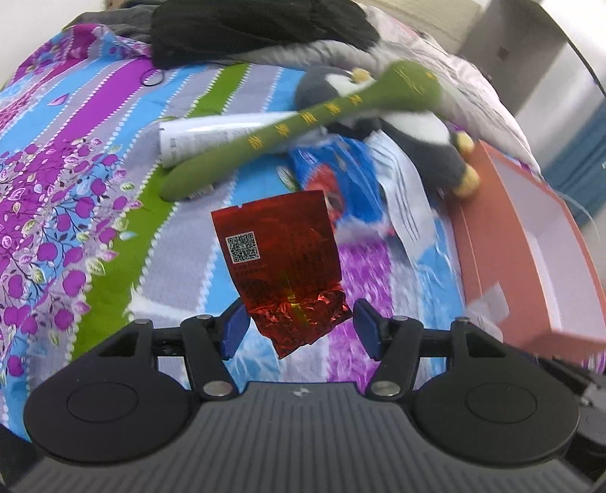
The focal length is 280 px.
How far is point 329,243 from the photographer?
13.2 centimetres

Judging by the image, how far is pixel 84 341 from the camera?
0.577 ft

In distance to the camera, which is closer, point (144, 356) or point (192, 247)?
point (144, 356)

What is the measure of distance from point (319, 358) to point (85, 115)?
0.48 meters

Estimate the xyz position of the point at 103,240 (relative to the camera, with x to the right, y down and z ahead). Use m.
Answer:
(-0.189, 0.002, 0.222)

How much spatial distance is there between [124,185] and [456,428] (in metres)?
0.36

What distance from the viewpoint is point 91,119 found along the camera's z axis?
32.0 centimetres

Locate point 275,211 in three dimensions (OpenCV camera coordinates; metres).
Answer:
(-0.012, -0.012, 0.126)

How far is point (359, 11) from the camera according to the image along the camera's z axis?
0.73 m

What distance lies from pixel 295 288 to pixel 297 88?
37.9 cm

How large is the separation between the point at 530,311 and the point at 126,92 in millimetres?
659

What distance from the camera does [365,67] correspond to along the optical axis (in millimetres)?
527

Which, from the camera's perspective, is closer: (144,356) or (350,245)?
(144,356)

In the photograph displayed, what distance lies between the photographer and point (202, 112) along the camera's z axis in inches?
14.96

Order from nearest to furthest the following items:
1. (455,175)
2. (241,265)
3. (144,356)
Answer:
(144,356)
(241,265)
(455,175)

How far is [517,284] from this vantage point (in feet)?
0.83

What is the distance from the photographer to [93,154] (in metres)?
0.29

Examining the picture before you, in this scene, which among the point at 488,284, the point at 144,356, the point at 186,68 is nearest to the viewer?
the point at 144,356

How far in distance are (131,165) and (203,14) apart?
0.35 m

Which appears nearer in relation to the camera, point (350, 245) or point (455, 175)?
point (350, 245)

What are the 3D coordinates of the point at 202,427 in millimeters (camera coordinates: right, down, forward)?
(-20, 39, 46)

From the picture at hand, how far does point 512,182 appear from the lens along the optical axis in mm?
433

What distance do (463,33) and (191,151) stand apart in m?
2.10
